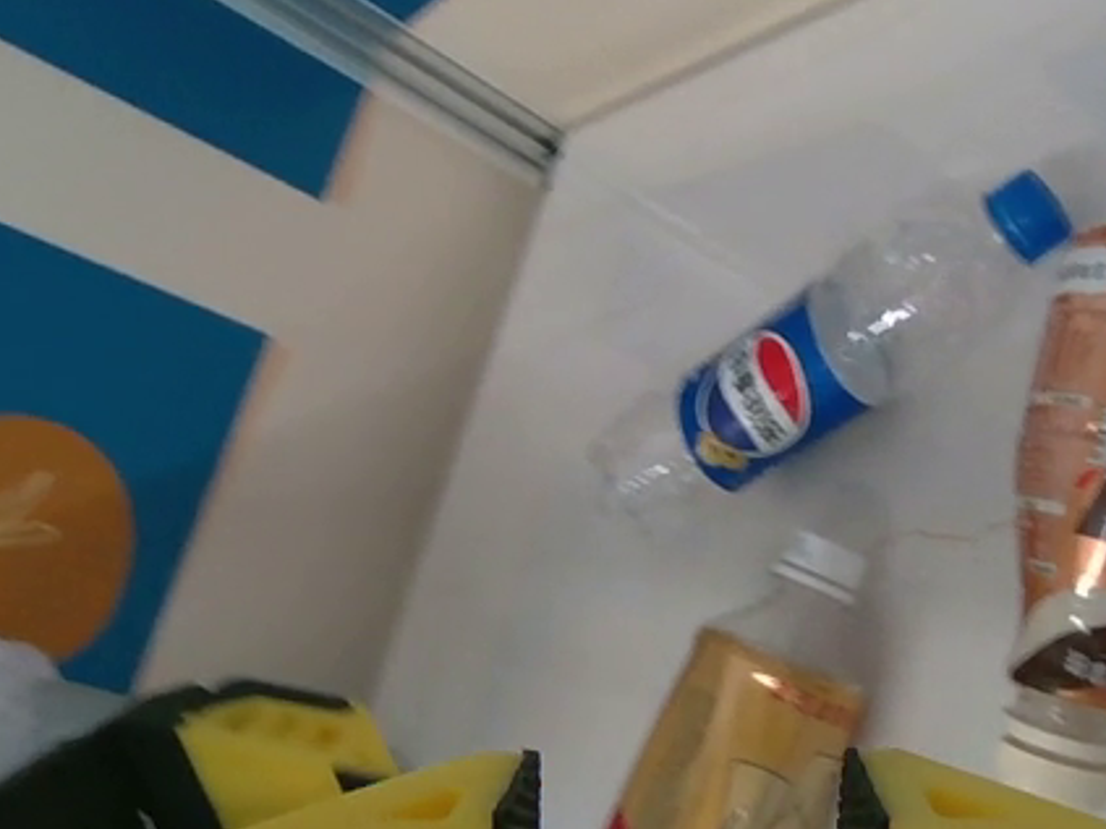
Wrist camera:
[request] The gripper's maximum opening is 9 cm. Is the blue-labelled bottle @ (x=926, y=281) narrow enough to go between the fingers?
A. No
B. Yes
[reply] B. Yes
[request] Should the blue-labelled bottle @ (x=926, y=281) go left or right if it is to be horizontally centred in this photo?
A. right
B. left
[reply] B. left
